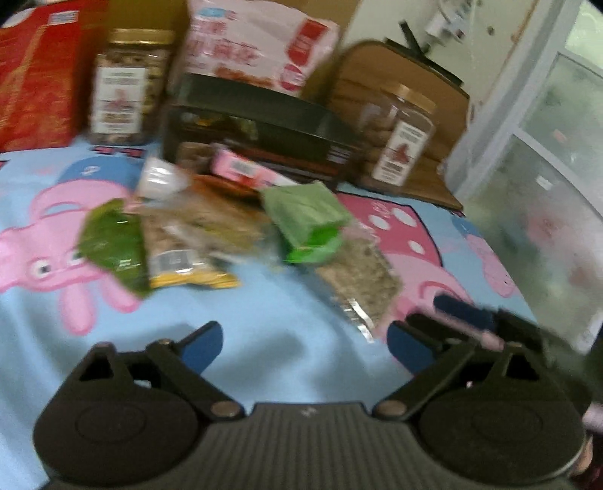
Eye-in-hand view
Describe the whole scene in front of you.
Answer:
A pile of small wrapped packets lies on a light blue tablecloth printed with pink cartoon characters. Behind the pile are a dark box, two clear jars with gold-coloured lids, a pink and white bag and a red package. Your black gripper fingers reach in from the bottom, and a frosted glass panel with a pale frame is on the right.
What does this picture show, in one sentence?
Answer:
It shows your black gripper facing a heap of small packets on a cartoon-print tablecloth, with jars, a dark box and larger packages behind them.
Using depth, how far is the pink packet at (241, 171) from the black tray at (264, 125)?
Answer:
2.0 inches.
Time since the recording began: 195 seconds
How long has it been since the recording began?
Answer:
195 seconds
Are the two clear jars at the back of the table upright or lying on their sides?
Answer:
Both jars are standing upright, though they look tilted in the picture.
